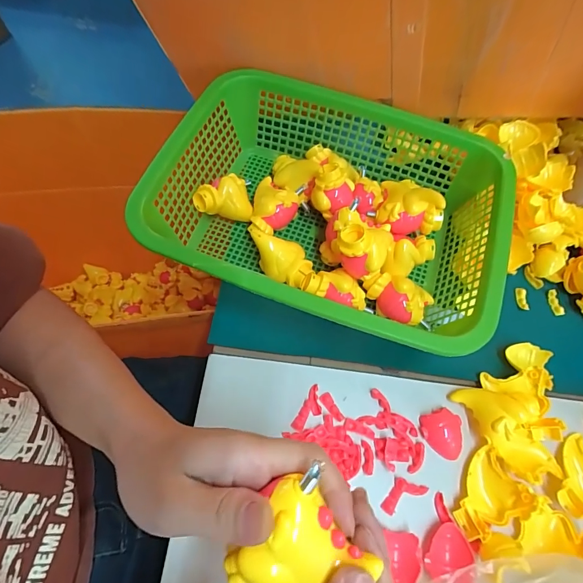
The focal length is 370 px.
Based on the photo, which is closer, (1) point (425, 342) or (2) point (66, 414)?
(2) point (66, 414)

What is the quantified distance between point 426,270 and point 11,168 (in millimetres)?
746

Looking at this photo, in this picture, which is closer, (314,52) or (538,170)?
(538,170)

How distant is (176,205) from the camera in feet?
1.299

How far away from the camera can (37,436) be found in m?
0.240

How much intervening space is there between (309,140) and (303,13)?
0.136 meters

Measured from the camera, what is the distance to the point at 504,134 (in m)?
0.428

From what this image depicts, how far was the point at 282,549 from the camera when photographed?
0.543ft

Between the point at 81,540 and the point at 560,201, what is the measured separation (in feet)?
1.851

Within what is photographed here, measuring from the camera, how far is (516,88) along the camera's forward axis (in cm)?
40.0

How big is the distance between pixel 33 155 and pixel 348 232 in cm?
63.2

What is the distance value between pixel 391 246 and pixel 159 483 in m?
0.310

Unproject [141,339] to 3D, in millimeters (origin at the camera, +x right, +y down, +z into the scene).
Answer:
(-199, 63, 487)

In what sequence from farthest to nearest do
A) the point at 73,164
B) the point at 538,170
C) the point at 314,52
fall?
the point at 73,164 → the point at 314,52 → the point at 538,170

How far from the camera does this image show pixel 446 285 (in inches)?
15.75

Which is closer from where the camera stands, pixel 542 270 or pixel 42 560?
pixel 42 560

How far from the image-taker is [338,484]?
187 millimetres

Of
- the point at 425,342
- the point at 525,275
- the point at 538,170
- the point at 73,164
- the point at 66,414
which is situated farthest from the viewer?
the point at 73,164

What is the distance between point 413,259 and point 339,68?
320 millimetres

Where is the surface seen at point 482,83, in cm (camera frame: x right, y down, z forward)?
(21.4, -23.3, 41.2)

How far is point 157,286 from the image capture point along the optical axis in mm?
917

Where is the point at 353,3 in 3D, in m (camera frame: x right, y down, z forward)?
(0.067, -0.312, 0.397)

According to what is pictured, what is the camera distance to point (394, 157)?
0.452m
